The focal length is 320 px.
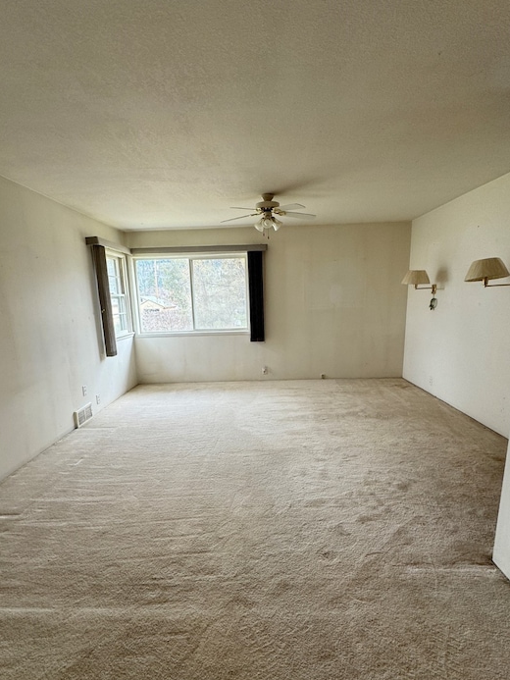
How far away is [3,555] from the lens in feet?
5.46

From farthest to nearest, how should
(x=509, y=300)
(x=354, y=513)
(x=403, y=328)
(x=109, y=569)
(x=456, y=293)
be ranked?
(x=403, y=328)
(x=456, y=293)
(x=509, y=300)
(x=354, y=513)
(x=109, y=569)

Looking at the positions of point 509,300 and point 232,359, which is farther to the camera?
point 232,359

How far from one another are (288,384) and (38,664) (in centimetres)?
416

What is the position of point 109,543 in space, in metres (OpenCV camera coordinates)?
(-0.84, 1.17, 1.76)

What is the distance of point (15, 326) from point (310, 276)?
3810 millimetres

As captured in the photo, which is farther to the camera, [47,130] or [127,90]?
[47,130]

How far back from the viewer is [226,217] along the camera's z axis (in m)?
4.39

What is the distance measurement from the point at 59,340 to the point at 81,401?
80 cm

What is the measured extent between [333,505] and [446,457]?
1222mm

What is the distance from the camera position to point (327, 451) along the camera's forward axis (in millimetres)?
2794

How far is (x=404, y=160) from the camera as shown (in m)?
2.62

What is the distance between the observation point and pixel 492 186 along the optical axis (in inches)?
125

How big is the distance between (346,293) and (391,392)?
5.34 feet

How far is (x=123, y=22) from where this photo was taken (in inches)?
49.4

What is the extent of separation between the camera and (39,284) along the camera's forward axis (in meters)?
3.05

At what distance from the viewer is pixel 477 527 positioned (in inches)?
71.5

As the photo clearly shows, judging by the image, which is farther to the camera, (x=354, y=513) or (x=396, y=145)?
(x=396, y=145)

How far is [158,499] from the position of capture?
216 cm

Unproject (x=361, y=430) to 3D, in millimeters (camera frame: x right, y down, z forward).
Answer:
(1078, 934, 3234)

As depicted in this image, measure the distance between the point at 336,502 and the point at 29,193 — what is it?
364 centimetres

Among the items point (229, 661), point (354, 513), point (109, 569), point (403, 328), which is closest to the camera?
point (229, 661)

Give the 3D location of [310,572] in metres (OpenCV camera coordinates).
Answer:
(0.28, 1.17, 1.53)
